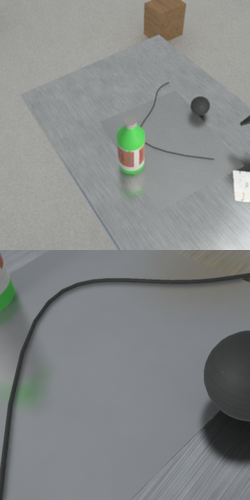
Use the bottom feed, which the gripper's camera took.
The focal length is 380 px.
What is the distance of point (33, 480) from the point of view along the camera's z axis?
0.241m

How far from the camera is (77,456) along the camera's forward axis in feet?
0.816

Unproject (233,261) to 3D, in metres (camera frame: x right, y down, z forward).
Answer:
(0.105, -0.110, 0.367)

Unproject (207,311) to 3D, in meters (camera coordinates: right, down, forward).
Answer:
(0.070, -0.054, 0.324)

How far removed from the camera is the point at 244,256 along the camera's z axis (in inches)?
14.61

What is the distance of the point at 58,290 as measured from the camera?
370 millimetres

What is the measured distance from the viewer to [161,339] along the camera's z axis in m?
0.309

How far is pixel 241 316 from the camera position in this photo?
316 millimetres

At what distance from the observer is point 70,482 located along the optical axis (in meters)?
0.237

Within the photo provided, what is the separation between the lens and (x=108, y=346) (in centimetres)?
31.1

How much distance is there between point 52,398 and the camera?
0.926 feet
